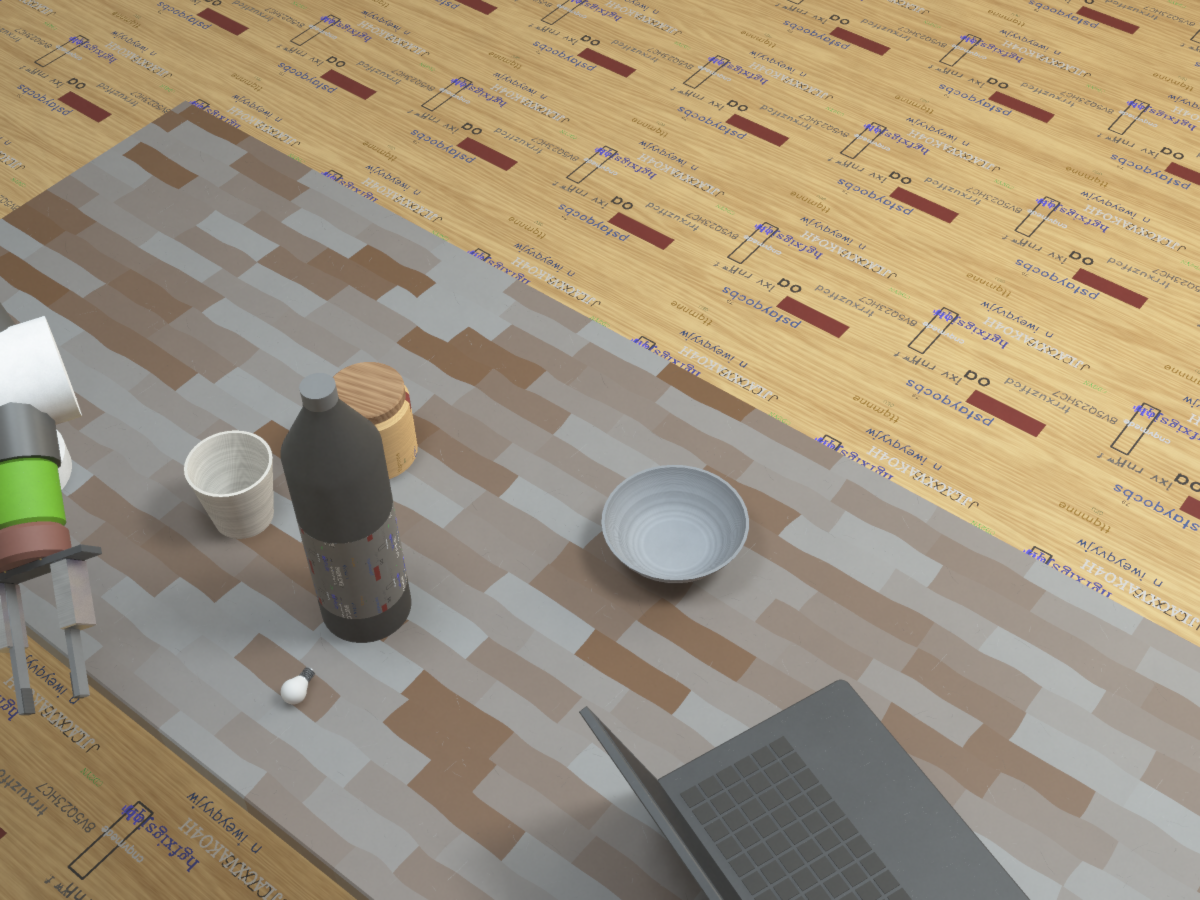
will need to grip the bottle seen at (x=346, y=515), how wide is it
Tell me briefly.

The bottle seen at (x=346, y=515) is approximately 0.09 metres in width.

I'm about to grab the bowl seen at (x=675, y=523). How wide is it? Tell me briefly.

The bowl seen at (x=675, y=523) is roughly 0.14 metres across.

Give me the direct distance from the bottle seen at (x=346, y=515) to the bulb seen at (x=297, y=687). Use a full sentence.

As the crow flies, the bottle seen at (x=346, y=515) to the bulb seen at (x=297, y=687) is 0.19 metres.

